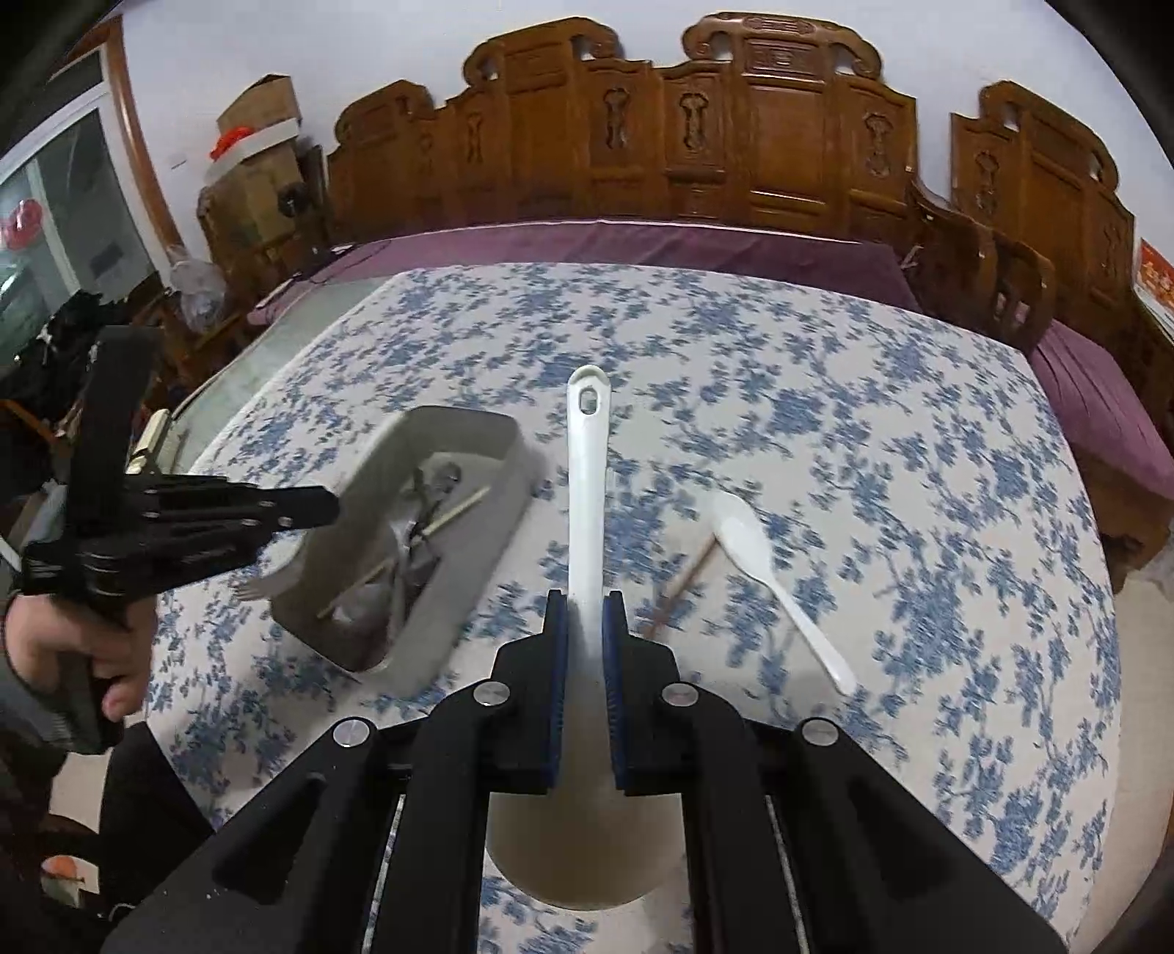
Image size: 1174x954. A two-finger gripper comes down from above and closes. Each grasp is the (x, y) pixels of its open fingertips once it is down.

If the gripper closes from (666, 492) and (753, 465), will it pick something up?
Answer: No

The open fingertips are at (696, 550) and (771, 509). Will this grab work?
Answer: Yes

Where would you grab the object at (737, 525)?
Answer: [[689, 548], [780, 511]]

